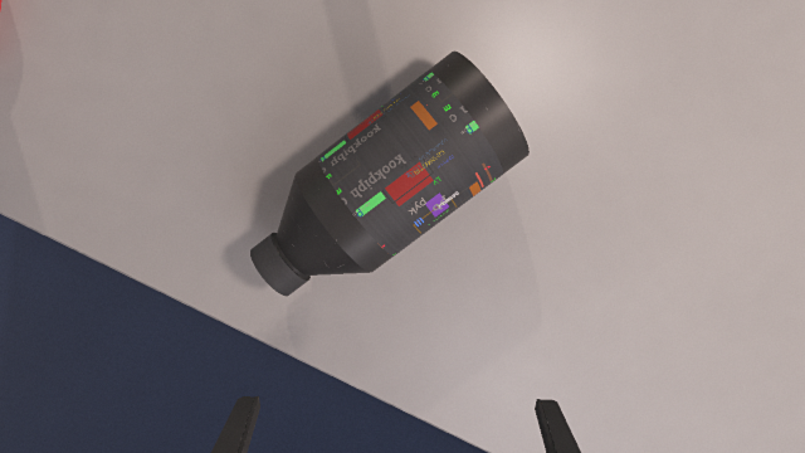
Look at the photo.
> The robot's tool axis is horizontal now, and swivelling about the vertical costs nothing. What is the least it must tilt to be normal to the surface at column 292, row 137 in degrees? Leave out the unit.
90
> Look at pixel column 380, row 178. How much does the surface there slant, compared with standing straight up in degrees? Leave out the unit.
74
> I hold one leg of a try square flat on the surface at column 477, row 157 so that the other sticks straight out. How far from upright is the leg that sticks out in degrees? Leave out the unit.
20
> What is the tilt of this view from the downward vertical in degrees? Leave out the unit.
15
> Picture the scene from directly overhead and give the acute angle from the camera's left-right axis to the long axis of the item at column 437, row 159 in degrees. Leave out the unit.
37
